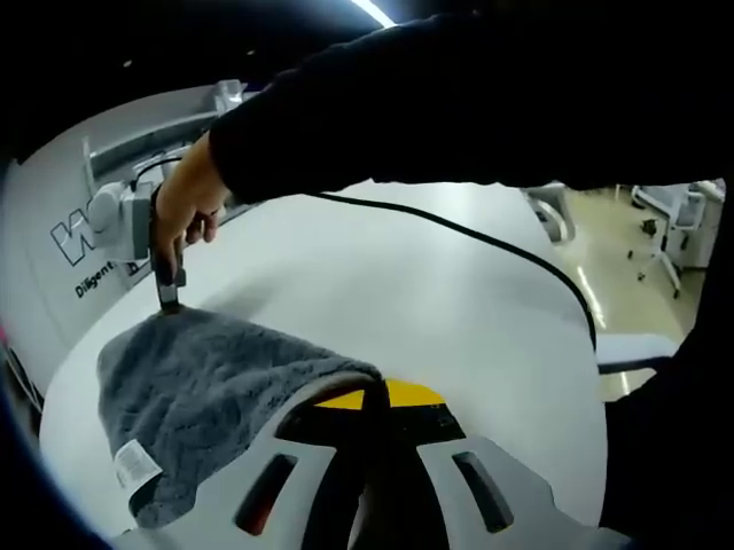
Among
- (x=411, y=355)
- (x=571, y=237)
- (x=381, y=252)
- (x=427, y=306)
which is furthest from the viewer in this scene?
(x=571, y=237)

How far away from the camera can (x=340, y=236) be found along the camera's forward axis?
0.364m

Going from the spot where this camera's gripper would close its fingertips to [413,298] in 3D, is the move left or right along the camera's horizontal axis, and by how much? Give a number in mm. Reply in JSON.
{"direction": "right", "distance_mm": 36}

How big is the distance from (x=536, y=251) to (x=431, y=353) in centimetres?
15.5

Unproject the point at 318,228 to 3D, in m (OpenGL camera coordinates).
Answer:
(-0.099, 0.085, -0.439)

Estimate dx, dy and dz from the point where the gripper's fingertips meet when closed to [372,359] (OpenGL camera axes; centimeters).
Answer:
(0.3, -0.3, -2.3)

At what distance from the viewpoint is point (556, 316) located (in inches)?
5.03

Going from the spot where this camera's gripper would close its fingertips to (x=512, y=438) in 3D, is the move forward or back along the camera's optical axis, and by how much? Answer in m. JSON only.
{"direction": "back", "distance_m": 0.046}

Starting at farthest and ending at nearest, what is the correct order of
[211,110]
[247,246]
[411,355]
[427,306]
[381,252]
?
1. [211,110]
2. [247,246]
3. [381,252]
4. [427,306]
5. [411,355]

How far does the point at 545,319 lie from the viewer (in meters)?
0.131

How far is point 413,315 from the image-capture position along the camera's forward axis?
6.84 inches

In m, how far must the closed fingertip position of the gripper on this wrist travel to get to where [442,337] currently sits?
0.054

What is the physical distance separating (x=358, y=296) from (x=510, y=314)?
127 millimetres

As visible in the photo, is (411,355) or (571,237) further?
(571,237)

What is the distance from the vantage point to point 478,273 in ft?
0.645

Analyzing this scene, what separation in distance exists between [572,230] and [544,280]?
77.6 cm

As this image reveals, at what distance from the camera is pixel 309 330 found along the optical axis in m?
0.188

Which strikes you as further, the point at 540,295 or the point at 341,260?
the point at 341,260

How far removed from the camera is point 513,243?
0.726 ft

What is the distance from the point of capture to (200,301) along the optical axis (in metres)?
0.299

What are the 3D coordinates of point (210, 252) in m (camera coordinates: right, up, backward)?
(-0.450, 0.060, -0.571)

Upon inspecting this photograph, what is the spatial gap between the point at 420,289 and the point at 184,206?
208mm

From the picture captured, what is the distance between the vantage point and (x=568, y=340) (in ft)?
0.356

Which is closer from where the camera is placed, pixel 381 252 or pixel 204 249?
pixel 381 252

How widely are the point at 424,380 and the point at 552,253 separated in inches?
6.97

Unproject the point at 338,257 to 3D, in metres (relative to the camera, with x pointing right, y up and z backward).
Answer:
(-0.040, 0.021, -0.299)

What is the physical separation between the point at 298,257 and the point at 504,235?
0.883ft
